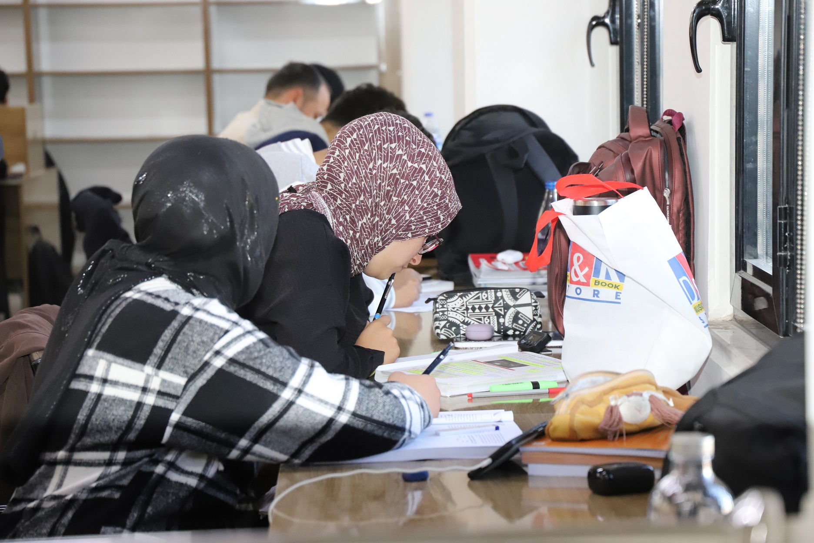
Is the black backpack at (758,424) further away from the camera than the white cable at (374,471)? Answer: no
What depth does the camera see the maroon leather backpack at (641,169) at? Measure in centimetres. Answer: 230.5
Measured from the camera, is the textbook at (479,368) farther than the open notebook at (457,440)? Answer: yes
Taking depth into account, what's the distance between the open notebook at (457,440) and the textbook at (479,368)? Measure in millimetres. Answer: 401
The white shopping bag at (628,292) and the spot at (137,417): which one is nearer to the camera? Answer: spot at (137,417)
